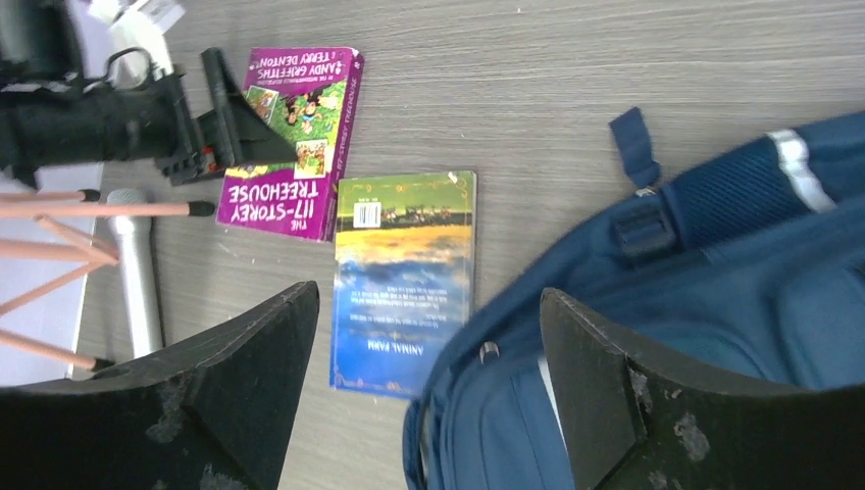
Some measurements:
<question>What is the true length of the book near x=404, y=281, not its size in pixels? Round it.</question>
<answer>21 cm</answer>
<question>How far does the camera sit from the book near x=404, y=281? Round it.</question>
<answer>41 cm</answer>
